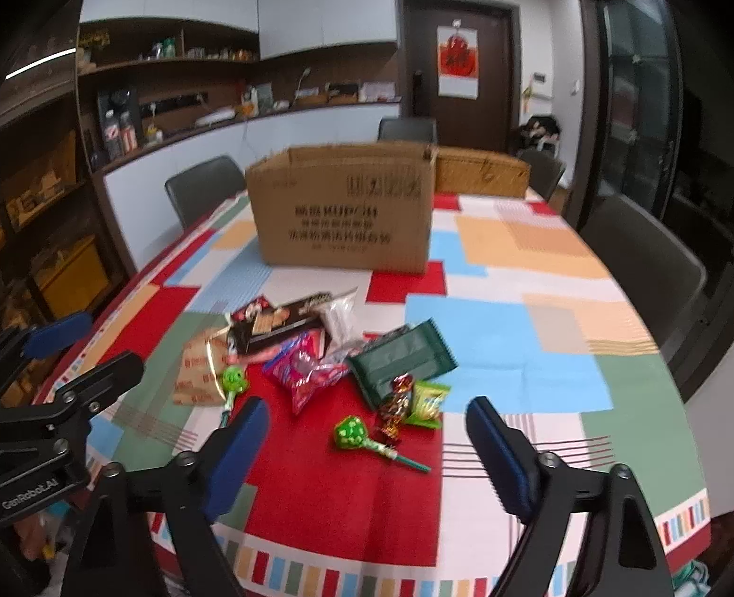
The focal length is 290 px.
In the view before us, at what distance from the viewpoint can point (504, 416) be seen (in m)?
0.213

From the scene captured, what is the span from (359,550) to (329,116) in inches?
90.06

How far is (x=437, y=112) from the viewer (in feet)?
6.846

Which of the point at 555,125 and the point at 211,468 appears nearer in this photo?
the point at 211,468

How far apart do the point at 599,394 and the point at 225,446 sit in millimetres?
315

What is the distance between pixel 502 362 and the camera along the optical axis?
0.258 metres

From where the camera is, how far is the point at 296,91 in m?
1.909

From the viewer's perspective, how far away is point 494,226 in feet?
1.646

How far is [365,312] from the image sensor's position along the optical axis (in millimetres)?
326

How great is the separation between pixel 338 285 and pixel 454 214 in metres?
0.311

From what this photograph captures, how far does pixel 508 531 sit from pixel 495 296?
26.8cm

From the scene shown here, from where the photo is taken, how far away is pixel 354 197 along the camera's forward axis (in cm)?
32.1

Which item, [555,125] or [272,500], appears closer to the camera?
[272,500]

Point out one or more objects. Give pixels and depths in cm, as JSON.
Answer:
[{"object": "pink packet", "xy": [307, 370], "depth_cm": 23.1}]

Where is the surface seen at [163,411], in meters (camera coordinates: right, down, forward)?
(-0.204, 0.109, 0.223)

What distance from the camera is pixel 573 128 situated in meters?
1.397

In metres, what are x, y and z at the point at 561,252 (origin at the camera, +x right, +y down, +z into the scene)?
(0.344, -0.088, 0.430)

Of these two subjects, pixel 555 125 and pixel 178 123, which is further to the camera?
pixel 555 125
